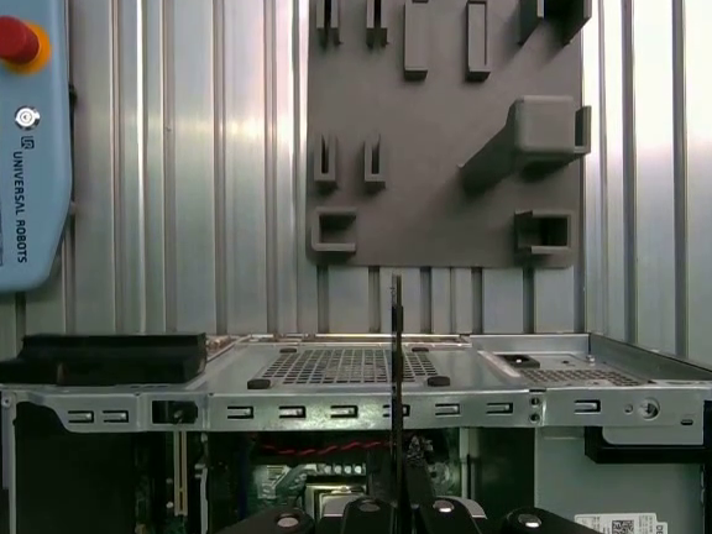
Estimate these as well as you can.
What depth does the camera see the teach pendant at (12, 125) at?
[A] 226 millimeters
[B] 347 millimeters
[B] 347 millimeters
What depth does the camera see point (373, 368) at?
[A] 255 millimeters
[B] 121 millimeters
[A] 255 millimeters
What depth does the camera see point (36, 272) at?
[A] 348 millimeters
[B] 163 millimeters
[A] 348 millimeters
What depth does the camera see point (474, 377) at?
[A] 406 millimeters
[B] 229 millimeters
[B] 229 millimeters
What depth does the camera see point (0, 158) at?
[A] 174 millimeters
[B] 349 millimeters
[B] 349 millimeters
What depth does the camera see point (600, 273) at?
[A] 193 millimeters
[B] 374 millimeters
[B] 374 millimeters
